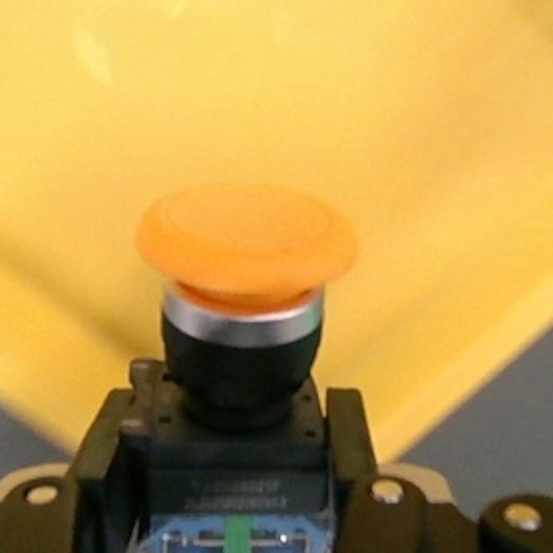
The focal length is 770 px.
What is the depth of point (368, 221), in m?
0.280
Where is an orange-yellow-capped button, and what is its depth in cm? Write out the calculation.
Position in the image: (247, 247)
Edge pixels: (138, 247), (355, 247)
Apparent size = 355 - 138 = 217 px
Real size ~ 3.8 cm
Distance from the camera = focal length * real size / apparent size = 770 * 3.8 / 217 = 13.5 cm
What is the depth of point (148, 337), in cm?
28.7
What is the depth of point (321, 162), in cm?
27.0
